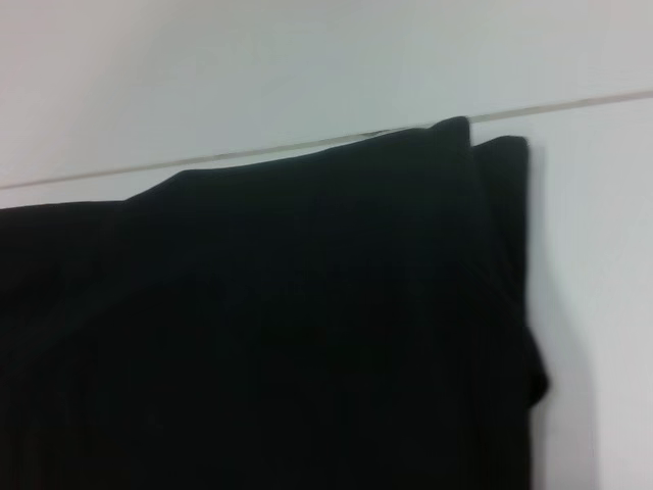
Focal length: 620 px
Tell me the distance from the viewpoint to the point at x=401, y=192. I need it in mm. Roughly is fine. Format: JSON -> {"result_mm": 319}
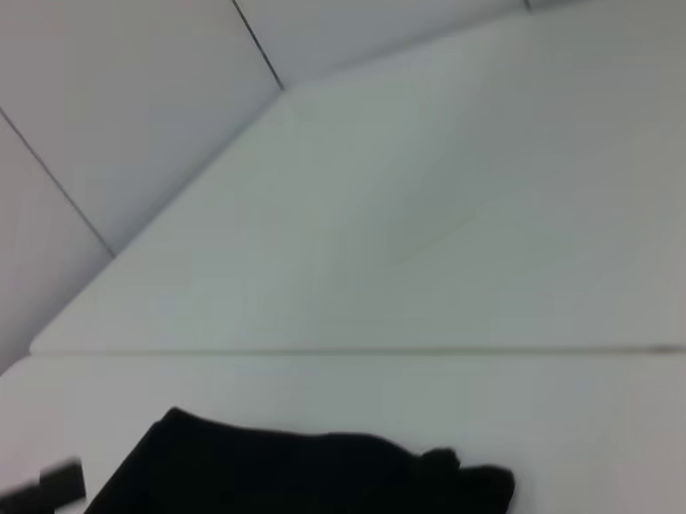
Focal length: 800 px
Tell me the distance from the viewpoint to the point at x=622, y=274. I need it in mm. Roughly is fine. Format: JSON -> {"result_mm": 487}
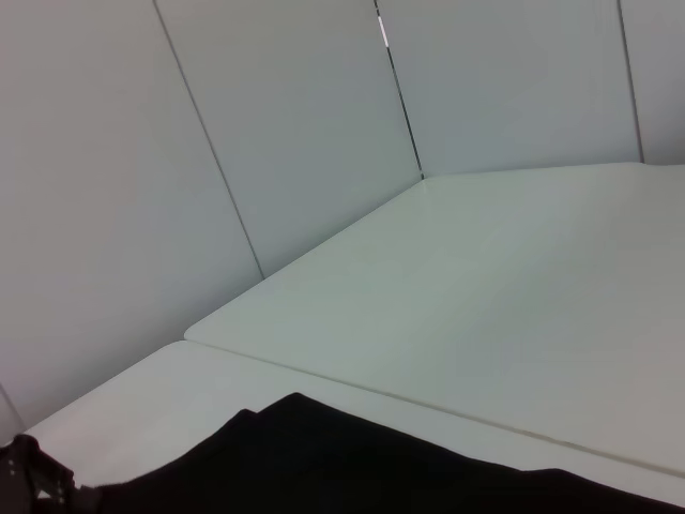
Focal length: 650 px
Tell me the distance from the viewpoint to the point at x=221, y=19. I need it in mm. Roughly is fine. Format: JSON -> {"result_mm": 934}
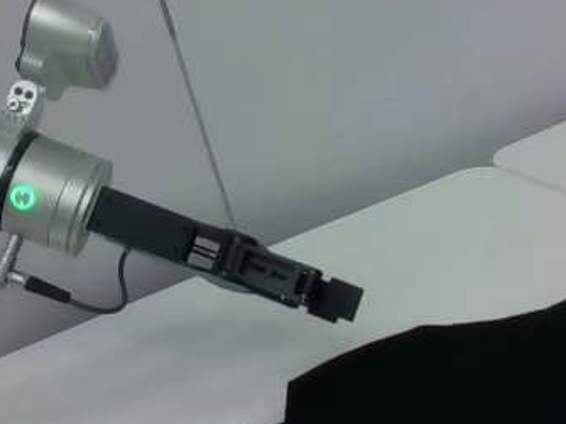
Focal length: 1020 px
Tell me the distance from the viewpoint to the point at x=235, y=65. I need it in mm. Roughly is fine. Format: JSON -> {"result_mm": 836}
